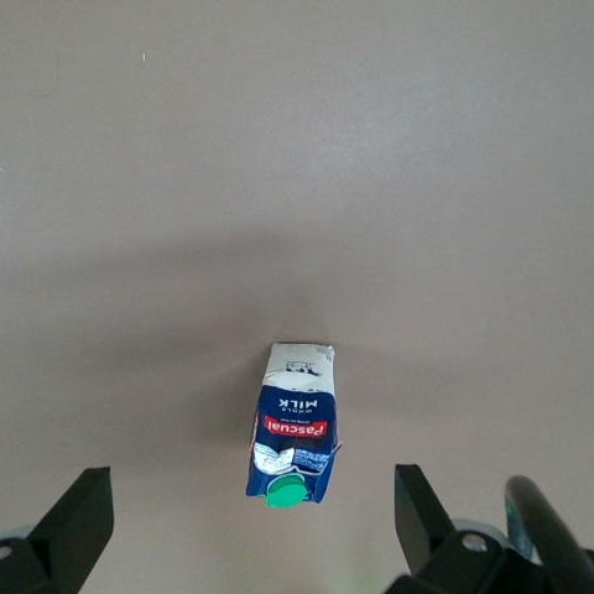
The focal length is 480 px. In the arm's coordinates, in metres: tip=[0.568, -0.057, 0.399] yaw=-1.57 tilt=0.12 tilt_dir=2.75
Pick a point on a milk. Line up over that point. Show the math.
Milk: at (293, 428)
Where the gripper would land: (287, 274)
Error right in the picture ≈ 0.009 m
Error up in the picture ≈ -0.109 m
Picture right, in the arm's axes = (cos(yaw), sin(yaw)) = (cos(-1.57), sin(-1.57)) = (0.001, -1.000)
Picture up, in the arm's axes = (-sin(yaw), cos(yaw)) = (1.000, 0.001)
Move = error right × picture right + error up × picture up = 0.009 × (0.001, -1.000) + (-0.109) × (1.000, 0.001) = (-0.109, -0.009) m
Goal = tip + move = (0.568, -0.057) + (-0.109, -0.009) = (0.459, -0.066) m
Length of the move = √((-0.109)² + (-0.009)²) = 0.109 m
Lined up to begin with (within 0.02 m)? 0.109 ≥ 0.02, so no
